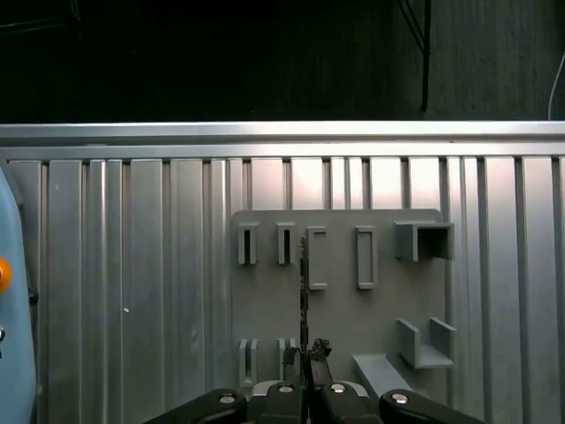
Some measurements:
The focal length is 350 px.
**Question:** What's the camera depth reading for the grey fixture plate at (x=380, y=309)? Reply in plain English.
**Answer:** About 338 millimetres.

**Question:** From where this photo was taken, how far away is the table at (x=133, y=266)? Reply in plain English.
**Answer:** Roughly 338 millimetres from the viewpoint.

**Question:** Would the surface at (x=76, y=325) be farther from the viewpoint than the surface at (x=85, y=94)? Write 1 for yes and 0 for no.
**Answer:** 0

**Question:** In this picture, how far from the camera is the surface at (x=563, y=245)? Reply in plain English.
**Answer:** I'd estimate 353 millimetres.

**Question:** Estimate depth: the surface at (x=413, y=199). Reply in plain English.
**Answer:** 348 millimetres, roughly.

